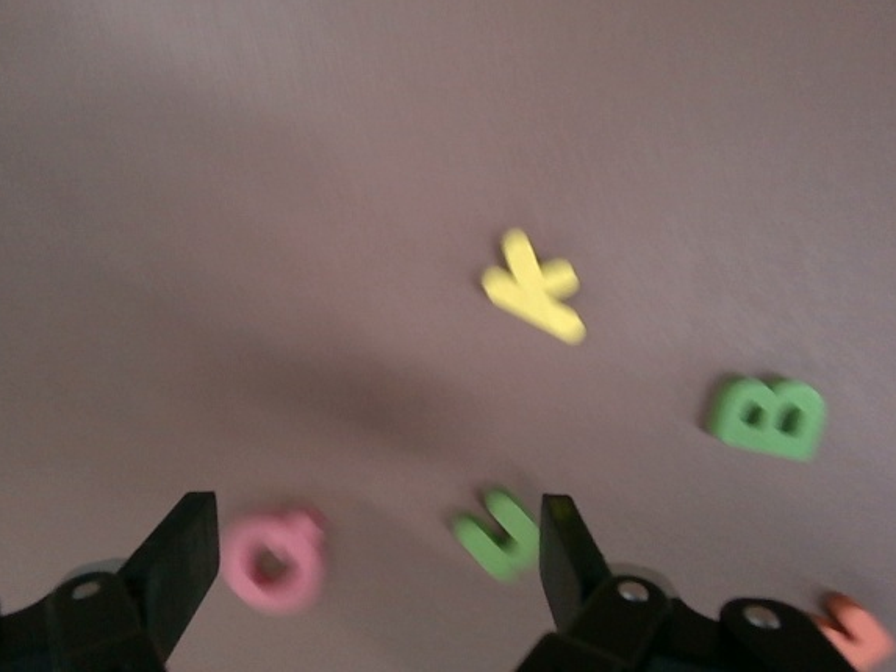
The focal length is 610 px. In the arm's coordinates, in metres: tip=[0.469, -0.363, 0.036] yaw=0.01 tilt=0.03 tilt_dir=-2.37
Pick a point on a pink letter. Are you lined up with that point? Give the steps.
Pink letter: pixel (272, 558)
Where the gripper would land: (389, 470)
Error right in the image ~ -0.041 m
Error up in the image ~ -0.032 m
Image right, in the arm's axes = (cos(yaw), sin(yaw)) = (cos(0.01), sin(0.01)) = (1.000, 0.010)
Image up, in the arm's axes = (-sin(yaw), cos(yaw)) = (-0.010, 1.000)
Move = error right * image right + error up * image up = -0.041 * (1.000, 0.010) + (-0.032) * (-0.010, 1.000) = (-0.041, -0.032) m
Target = tip + move = (0.469, -0.363) + (-0.041, -0.032) = (0.428, -0.395) m
Length of the move = sqrt((-0.041)**2 + (-0.032)**2) = 0.052 m
Lined up (within 0.02 m)? 0.052 >= 0.02, so no
